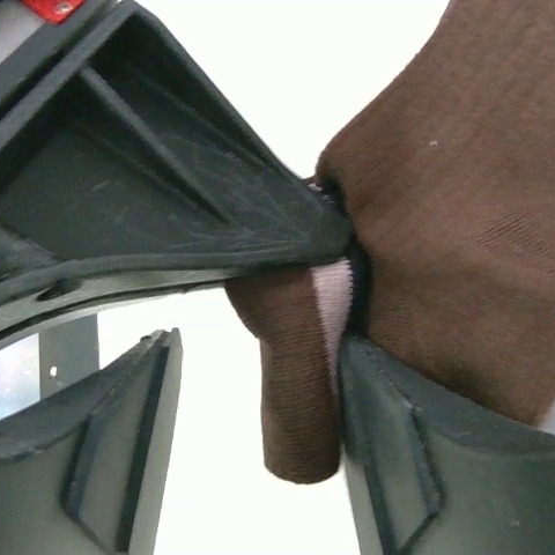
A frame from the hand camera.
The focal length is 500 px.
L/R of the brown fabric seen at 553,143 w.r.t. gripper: Right.
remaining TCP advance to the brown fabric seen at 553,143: 10 millimeters.
